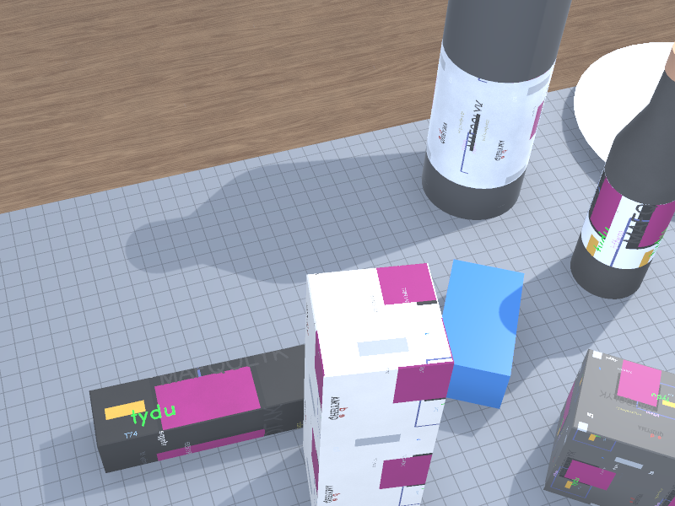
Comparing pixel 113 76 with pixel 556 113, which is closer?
pixel 556 113

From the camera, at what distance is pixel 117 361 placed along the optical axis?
73.8 centimetres

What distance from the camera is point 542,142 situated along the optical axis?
905 millimetres

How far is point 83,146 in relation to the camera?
80.64 inches

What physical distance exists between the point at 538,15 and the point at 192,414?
0.364m

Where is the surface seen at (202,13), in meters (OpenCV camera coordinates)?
(-0.326, -0.575, 2.342)

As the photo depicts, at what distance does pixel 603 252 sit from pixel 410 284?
0.274 metres

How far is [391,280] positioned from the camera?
54.0 cm

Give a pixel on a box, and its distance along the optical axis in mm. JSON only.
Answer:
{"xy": [373, 384], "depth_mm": 514}

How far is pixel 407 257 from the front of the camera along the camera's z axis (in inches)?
31.96

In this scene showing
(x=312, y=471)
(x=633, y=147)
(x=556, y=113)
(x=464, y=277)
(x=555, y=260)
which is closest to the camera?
(x=312, y=471)

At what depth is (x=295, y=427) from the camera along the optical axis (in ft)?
2.310

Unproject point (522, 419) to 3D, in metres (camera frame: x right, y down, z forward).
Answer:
(0.137, 0.123, 0.719)

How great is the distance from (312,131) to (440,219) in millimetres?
1290

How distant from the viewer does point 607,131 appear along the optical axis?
2.964ft

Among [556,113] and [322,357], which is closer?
[322,357]

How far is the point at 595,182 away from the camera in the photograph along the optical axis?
0.874 m

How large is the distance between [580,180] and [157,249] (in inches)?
14.93
